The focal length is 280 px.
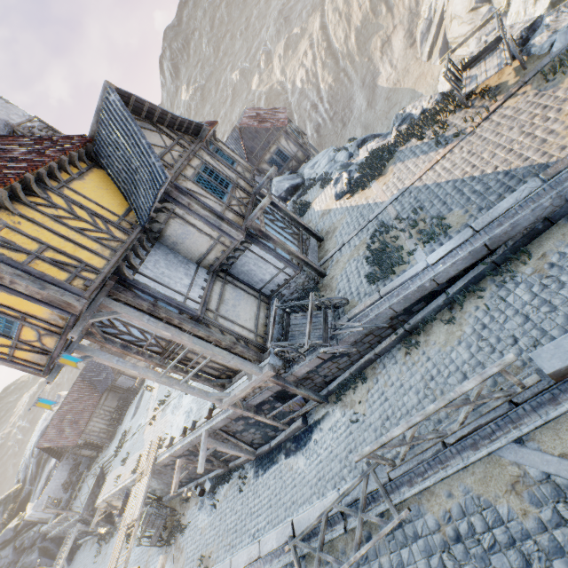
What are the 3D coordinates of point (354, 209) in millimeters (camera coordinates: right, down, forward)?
(3276, -3441, 13188)

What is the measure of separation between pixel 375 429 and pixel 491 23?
34790 millimetres

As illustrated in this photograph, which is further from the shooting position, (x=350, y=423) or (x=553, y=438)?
(x=350, y=423)

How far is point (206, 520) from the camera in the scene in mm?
15883

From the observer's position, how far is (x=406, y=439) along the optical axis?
18.1 ft

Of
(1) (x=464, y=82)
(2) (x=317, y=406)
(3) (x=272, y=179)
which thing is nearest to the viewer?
(1) (x=464, y=82)

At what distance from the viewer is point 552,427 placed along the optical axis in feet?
14.8

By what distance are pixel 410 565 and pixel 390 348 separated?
18.7ft

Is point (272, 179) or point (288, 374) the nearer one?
point (288, 374)

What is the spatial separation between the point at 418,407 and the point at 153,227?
1045 cm

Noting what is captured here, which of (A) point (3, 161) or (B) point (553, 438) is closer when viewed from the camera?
(B) point (553, 438)

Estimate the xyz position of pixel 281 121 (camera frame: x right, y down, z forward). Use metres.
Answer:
(-0.18, -13.21, 23.03)

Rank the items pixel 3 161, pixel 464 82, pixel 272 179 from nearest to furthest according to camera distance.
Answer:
pixel 3 161, pixel 464 82, pixel 272 179

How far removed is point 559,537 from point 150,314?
10491mm

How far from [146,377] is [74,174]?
24.1 feet

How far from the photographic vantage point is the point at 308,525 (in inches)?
267

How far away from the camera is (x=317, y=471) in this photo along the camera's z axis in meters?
10.9

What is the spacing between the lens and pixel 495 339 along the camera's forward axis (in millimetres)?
6996

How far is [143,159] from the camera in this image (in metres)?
9.08

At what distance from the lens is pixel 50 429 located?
97.2 feet

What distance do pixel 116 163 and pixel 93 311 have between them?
539 cm

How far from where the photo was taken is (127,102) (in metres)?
9.73

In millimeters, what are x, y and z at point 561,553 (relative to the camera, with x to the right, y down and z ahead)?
(3769, 3660, 3859)
